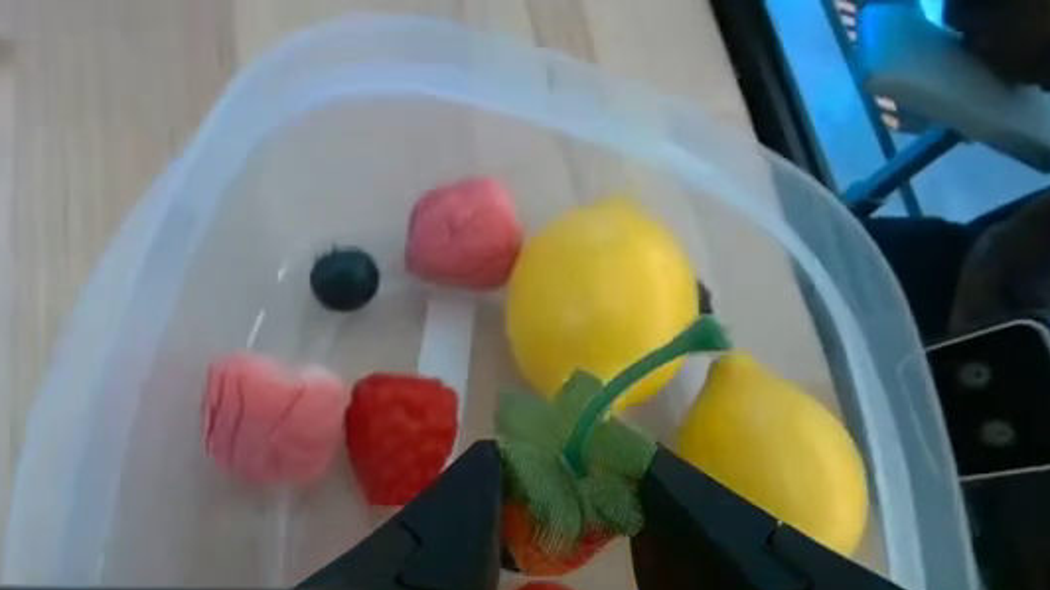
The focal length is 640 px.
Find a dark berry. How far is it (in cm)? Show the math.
Location: (346, 281)
Opposite edges: (310, 279), (377, 279)
Apparent span = 377 - 310 = 67 px
Real span ≈ 1.5 cm
Distance from the camera = focal length × real span / apparent span = 640 × 1.5 / 67 = 14.3 cm
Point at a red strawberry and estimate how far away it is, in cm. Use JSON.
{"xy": [547, 543], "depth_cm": 9.2}
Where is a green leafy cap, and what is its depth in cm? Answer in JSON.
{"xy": [571, 464], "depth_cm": 9.6}
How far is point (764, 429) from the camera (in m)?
0.146
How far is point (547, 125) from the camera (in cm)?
21.1
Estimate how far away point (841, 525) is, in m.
0.138
